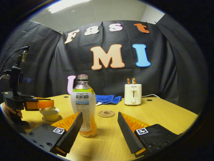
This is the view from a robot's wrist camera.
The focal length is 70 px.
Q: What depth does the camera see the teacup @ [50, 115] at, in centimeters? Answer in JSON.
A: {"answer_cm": 16.0}
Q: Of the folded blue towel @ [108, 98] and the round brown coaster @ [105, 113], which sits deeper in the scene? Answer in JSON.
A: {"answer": "folded blue towel"}
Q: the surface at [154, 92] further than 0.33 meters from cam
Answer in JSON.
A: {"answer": true}
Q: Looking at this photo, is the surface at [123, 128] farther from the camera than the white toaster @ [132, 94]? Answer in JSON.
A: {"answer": false}
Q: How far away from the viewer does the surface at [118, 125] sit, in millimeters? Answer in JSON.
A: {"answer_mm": 241}
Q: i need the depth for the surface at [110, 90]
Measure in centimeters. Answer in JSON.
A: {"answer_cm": 78.3}
